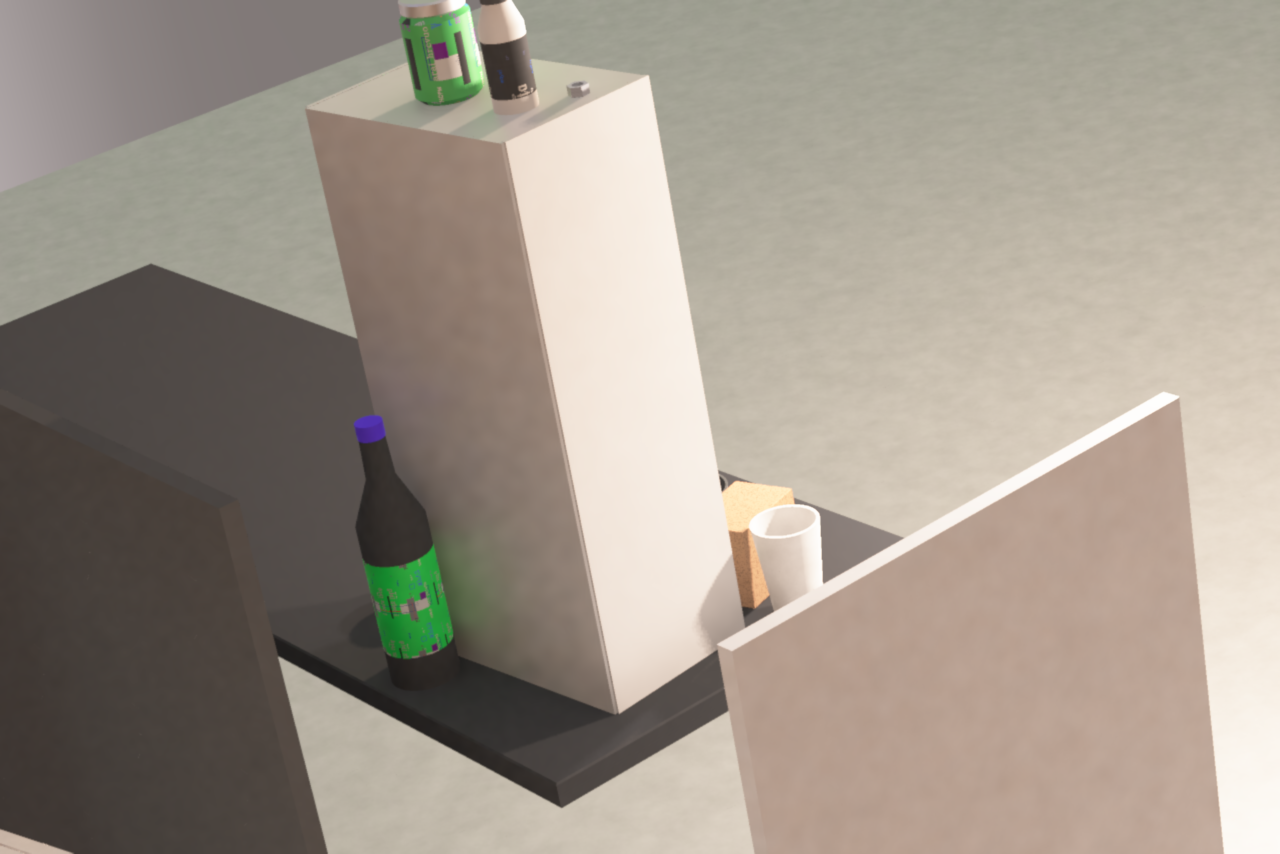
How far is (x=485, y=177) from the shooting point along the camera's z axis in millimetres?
2688

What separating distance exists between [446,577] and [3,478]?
48.1 cm

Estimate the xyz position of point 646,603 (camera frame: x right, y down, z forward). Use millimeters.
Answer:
(7, 181, 2902)

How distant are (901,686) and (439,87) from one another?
0.741 metres

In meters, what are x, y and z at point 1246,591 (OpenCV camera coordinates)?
(0.954, 0.259, 4.461)

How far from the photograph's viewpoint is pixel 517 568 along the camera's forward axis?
292.3cm

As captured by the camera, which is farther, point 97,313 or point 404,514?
point 97,313

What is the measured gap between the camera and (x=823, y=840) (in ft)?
8.389

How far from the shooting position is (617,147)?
2.751m

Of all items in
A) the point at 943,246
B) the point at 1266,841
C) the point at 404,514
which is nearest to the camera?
the point at 404,514

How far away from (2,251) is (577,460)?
450.0 centimetres

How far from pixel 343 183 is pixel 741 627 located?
0.631m

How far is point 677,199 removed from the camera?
21.410ft

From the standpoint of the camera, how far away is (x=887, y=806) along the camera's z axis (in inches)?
102.41

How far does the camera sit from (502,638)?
2998 millimetres

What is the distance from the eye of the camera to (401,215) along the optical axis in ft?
9.228

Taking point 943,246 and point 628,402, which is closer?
point 628,402
